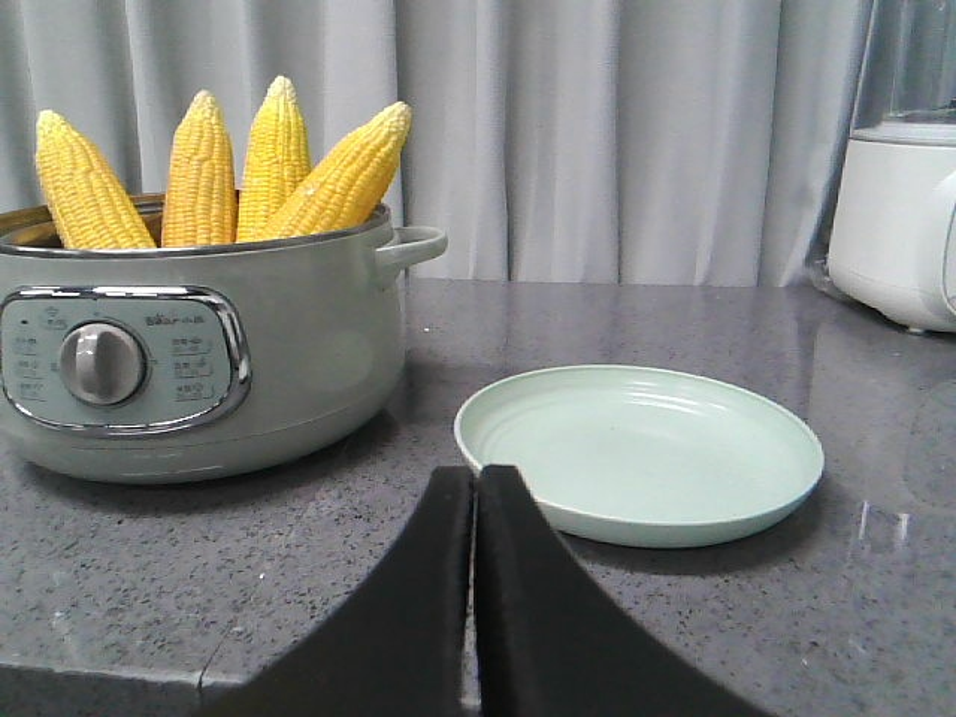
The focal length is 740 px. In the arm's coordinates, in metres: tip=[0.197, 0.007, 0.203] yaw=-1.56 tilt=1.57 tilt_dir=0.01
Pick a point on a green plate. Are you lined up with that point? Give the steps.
Green plate: at (638, 450)
Where the gripper would land, going straight down: below the image
Gap right in the image ≈ 0.097 m
Gap up in the image ≈ 0.278 m
Image right, in the arm's axes = (cos(yaw), sin(yaw)) = (cos(-1.56), sin(-1.56)) = (0.011, -1.000)
Image up, in the arm's axes = (-sin(yaw), cos(yaw)) = (1.000, 0.011)
Move = gap right × image right + gap up × image up = 0.097 × (0.011, -1.000) + 0.278 × (1.000, 0.011) = (0.279, -0.094) m
Goal = tip + move = (0.197, 0.007) + (0.279, -0.094) = (0.476, -0.087) m
Distance to move = √(0.279² + (-0.094)²) = 0.294 m
Lined up (within 0.02 m)? 0.294 ≥ 0.02, so no
